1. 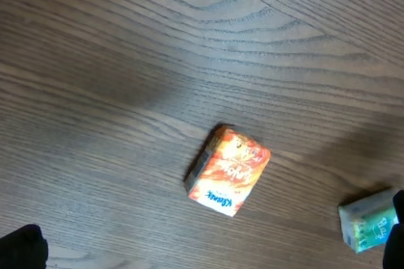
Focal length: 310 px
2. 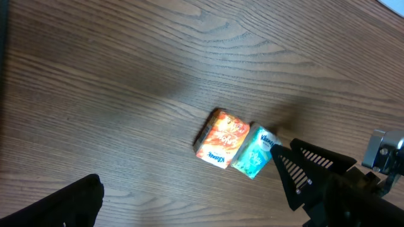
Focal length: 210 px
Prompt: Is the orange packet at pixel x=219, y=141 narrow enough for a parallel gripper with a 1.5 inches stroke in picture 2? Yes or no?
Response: No

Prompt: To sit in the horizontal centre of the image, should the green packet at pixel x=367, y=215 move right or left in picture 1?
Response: left

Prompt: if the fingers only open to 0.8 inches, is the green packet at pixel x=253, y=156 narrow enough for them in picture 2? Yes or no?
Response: No

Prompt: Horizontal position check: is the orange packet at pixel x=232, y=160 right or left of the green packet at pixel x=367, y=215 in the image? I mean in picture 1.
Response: left

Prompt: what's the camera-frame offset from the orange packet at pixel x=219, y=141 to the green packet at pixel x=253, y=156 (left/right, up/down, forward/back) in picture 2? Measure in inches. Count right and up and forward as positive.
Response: (+2.0, -1.0, +0.6)

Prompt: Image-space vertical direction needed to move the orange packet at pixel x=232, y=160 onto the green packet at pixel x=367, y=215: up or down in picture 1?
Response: down

